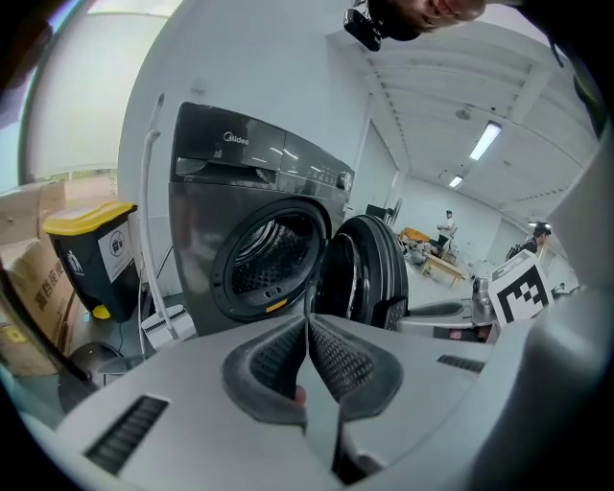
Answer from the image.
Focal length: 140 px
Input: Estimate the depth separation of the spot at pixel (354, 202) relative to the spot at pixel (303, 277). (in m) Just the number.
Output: 2.12
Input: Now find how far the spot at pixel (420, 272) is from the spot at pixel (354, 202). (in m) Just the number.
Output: 2.22
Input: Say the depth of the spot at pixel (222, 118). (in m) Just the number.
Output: 0.18
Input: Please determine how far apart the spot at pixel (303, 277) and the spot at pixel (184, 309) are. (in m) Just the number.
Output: 0.65
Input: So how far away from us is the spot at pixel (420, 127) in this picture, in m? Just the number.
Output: 2.01
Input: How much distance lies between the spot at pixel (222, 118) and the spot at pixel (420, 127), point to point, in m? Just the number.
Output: 3.77
